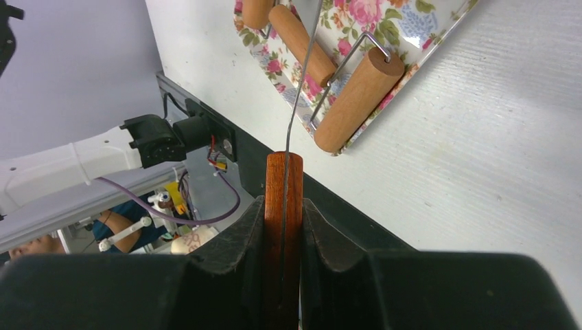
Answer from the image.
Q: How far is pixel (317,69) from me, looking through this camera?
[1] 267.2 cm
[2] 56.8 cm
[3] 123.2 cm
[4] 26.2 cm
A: 4
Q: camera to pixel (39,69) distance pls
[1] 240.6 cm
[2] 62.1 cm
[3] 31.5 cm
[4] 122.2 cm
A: 2
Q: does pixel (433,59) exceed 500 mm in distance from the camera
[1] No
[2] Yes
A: 1
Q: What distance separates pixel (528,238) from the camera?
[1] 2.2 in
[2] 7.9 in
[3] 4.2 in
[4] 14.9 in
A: 2
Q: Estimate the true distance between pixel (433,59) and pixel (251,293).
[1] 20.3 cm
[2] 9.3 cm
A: 1
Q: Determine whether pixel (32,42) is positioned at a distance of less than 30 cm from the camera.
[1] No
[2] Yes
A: 1
